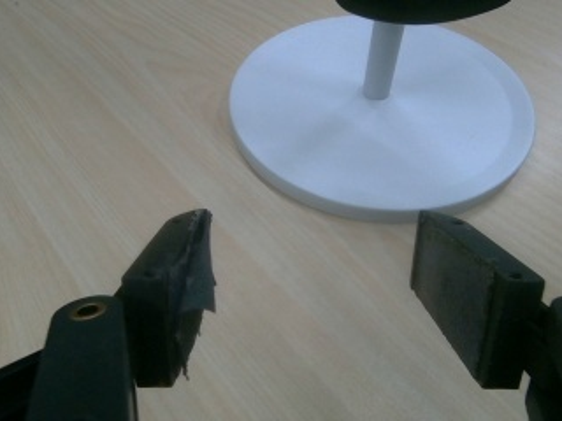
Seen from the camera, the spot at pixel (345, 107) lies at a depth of 26.4cm.
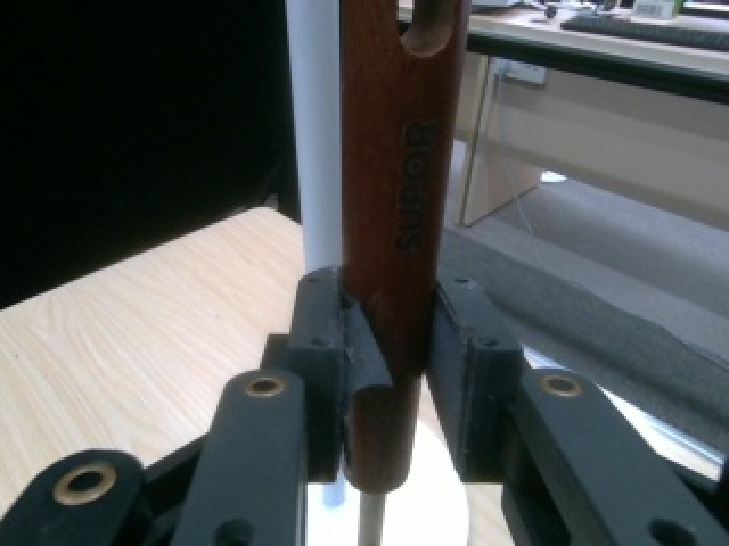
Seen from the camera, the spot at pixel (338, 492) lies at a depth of 38.3cm.
